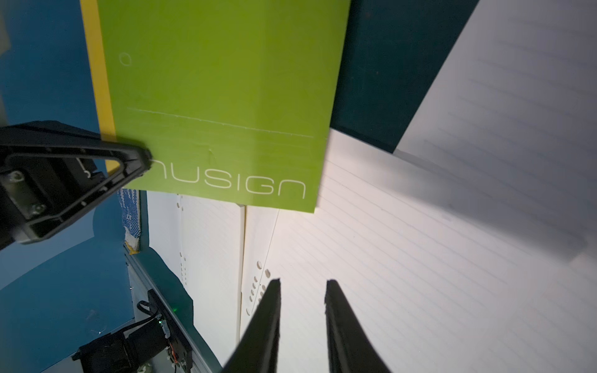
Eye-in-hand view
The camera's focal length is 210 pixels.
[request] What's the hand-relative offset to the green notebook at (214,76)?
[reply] left by 0.053 m, up by 0.083 m, forward by 0.081 m
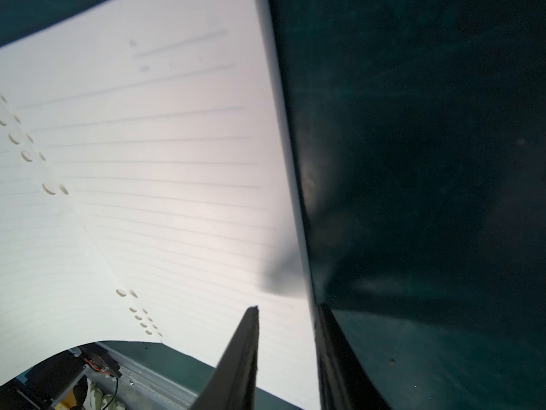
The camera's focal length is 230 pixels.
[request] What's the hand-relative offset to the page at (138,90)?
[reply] left by 0.048 m, up by 0.083 m, forward by 0.020 m
